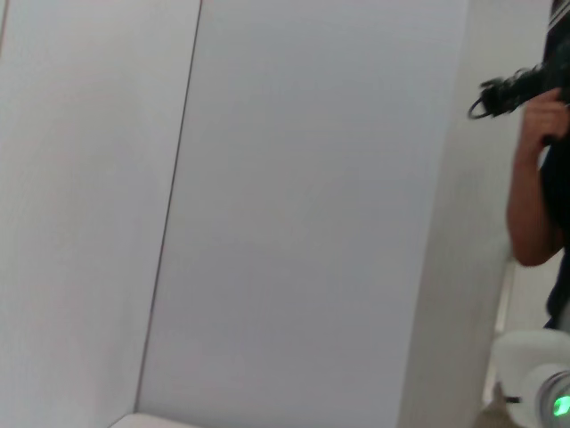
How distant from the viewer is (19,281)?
48.4 cm

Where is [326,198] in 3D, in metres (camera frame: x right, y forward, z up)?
(0.069, 0.789, 0.026)

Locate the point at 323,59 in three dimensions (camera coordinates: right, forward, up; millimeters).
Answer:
(65, 794, 229)

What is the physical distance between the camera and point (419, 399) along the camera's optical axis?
65.44 inches

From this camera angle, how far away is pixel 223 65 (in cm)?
80.0

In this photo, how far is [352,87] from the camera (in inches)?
31.14

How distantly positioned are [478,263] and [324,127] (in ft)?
3.472

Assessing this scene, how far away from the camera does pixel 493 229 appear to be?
1660 millimetres

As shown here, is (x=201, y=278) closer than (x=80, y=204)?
No

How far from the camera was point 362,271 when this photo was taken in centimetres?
78.5

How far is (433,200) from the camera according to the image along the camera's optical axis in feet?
2.573

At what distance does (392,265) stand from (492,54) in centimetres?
115.3

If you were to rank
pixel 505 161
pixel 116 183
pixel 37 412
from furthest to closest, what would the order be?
pixel 505 161
pixel 116 183
pixel 37 412

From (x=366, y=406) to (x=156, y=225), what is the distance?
395 mm

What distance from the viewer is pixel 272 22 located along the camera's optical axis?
79.8 cm

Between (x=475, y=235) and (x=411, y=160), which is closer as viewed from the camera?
(x=411, y=160)

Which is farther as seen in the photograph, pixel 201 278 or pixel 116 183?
pixel 201 278

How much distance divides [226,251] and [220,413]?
23.4 cm

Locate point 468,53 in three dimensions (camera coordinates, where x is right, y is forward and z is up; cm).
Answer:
(57.9, 167.1, 49.9)

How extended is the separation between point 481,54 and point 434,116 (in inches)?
40.42

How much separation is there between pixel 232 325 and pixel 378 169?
0.310 metres

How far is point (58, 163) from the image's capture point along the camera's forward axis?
20.15 inches

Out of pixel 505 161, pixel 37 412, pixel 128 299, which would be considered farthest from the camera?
pixel 505 161
